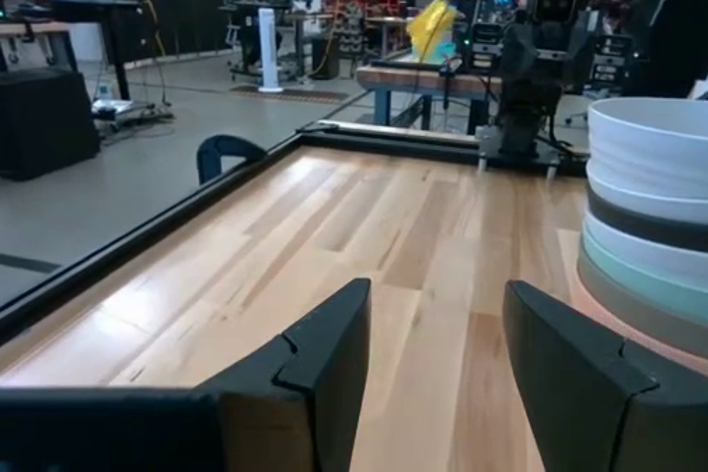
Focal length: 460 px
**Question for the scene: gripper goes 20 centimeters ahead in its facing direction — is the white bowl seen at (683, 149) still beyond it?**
no

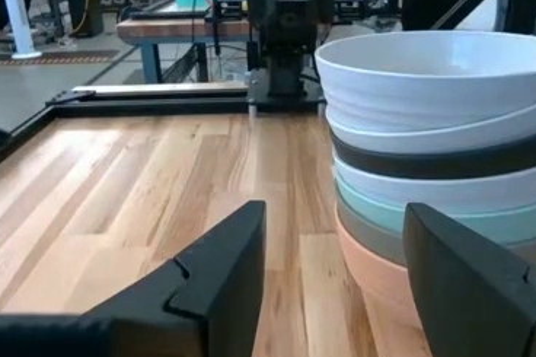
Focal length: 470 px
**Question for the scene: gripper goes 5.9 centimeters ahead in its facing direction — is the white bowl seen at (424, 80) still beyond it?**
yes

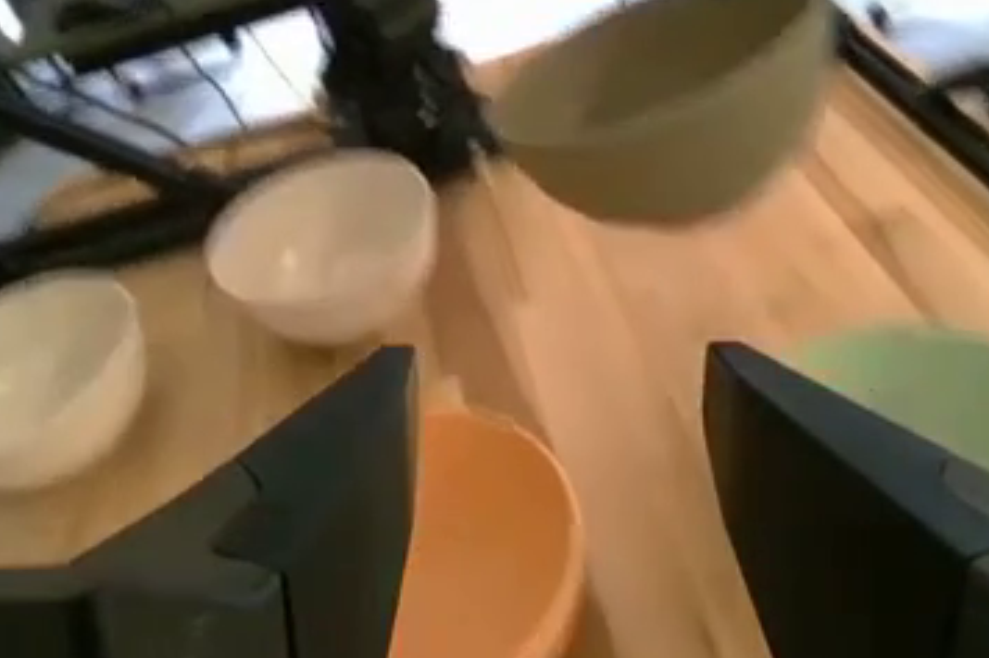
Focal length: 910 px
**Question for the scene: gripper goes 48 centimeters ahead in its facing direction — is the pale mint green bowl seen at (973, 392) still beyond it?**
no

